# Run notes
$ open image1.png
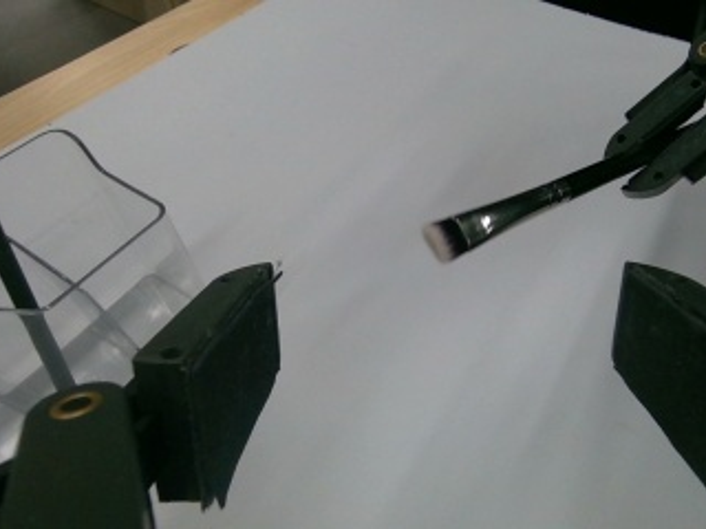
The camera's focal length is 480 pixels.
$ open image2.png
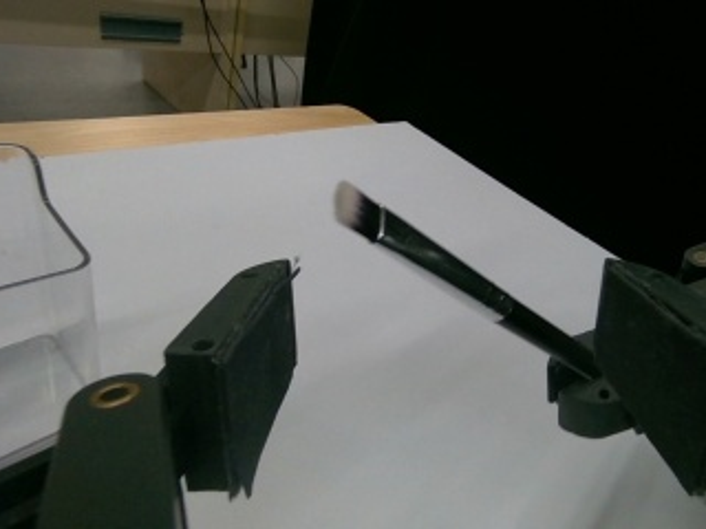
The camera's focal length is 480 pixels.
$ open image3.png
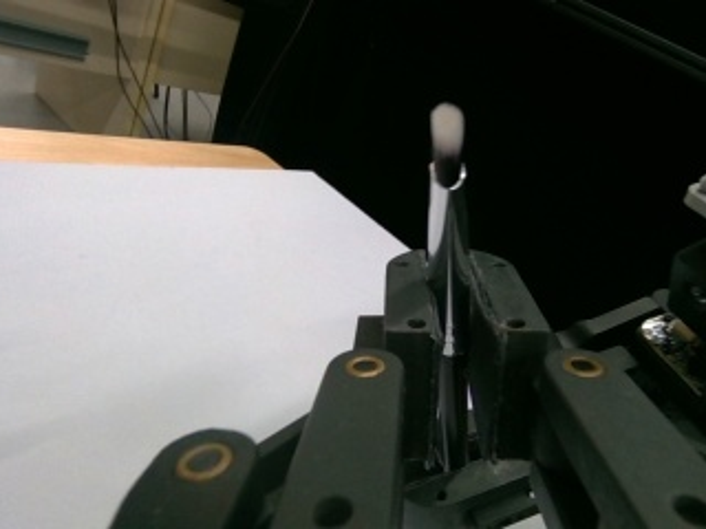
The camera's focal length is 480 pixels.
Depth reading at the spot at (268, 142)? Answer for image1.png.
35.3 centimeters
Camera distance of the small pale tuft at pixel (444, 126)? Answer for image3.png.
7.6 centimeters
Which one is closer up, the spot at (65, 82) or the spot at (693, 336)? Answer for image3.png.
the spot at (693, 336)
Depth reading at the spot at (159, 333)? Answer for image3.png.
29.3 centimeters
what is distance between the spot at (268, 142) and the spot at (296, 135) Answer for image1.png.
2.1 centimeters
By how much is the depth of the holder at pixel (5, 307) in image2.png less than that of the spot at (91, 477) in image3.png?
5.4 centimeters
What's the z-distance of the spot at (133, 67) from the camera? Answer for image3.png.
147.3 centimeters
